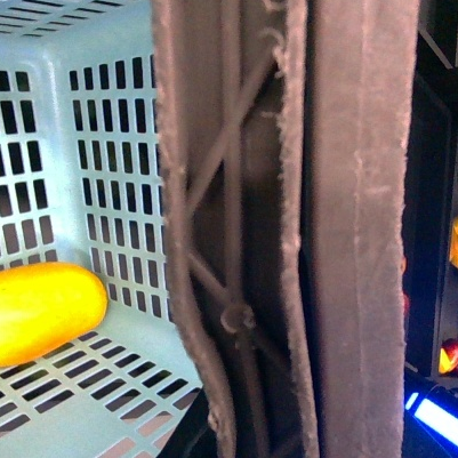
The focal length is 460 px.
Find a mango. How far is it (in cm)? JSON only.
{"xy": [17, 313], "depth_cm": 28.3}
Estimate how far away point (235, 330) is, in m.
0.073
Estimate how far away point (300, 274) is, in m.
0.072
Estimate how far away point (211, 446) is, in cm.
7.9
